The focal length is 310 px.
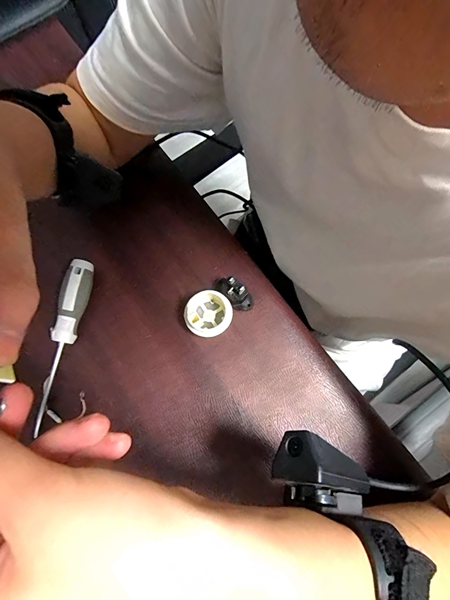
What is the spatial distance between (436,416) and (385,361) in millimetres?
128

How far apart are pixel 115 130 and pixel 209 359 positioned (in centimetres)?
24.4

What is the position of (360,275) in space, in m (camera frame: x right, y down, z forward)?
(0.111, -0.019, 0.252)

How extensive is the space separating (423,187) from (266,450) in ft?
0.798

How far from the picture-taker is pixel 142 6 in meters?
0.238

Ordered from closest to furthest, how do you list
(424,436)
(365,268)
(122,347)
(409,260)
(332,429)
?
(409,260) < (365,268) < (332,429) < (122,347) < (424,436)

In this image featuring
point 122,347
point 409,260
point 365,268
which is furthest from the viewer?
point 122,347

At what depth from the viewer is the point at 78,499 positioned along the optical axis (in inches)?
3.59

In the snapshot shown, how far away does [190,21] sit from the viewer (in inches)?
9.01

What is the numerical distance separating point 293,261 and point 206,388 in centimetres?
16.3

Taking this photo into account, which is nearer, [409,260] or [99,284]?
[409,260]

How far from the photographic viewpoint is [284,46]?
7.74 inches

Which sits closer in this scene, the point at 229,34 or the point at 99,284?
the point at 229,34

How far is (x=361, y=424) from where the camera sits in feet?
0.941

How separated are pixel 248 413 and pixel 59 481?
22.4 cm

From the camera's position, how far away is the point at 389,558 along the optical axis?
0.446 ft

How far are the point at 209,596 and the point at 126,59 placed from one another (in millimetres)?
341

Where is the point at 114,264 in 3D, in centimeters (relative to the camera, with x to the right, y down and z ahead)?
(-12.0, -3.7, 34.0)

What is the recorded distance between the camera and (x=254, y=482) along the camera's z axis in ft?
0.890

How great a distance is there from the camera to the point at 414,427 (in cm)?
38.2

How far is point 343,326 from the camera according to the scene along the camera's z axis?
0.340 meters

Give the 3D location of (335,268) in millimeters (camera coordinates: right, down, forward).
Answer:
(97, -27, 273)
